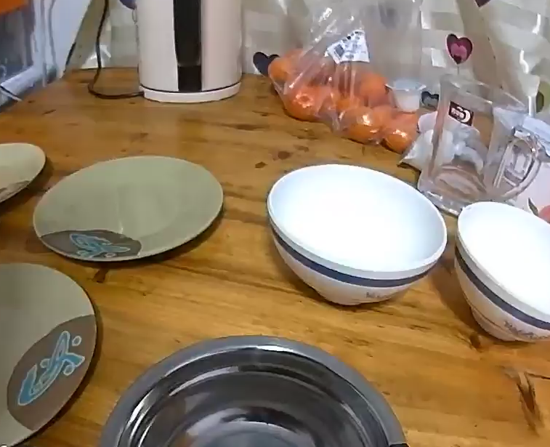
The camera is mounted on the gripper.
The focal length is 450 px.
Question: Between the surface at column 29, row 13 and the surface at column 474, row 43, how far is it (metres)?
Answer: 0.796

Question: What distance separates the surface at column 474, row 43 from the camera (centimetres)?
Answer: 63.3

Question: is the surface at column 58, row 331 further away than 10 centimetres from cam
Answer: yes

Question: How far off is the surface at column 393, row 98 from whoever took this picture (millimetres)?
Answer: 514

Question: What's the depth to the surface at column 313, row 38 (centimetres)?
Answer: 51.5

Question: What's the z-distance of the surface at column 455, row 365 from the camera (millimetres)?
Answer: 256

